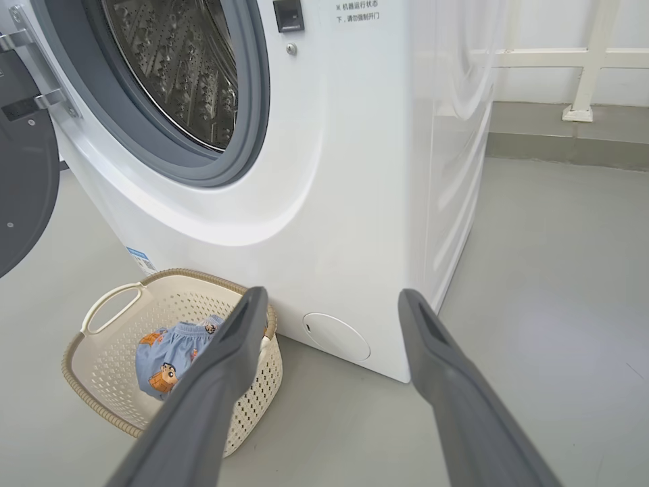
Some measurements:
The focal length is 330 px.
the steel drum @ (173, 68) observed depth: 499 millimetres
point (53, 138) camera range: 456 millimetres
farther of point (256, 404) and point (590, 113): Point (590, 113)
